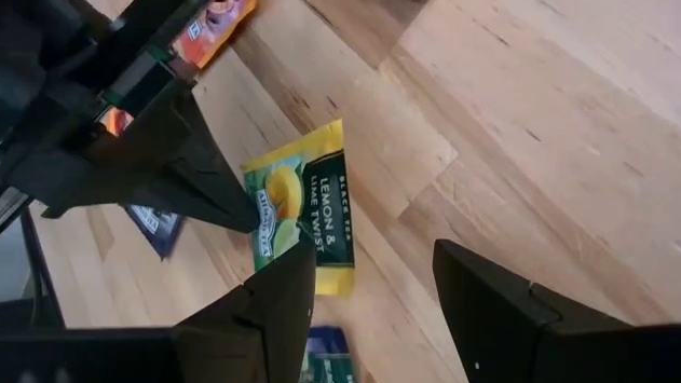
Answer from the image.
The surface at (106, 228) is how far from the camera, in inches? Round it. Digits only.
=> 11
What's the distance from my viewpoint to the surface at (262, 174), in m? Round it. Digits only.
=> 0.18
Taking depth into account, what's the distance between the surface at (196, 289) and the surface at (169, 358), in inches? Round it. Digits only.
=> 8
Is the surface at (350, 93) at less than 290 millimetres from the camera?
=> Yes.
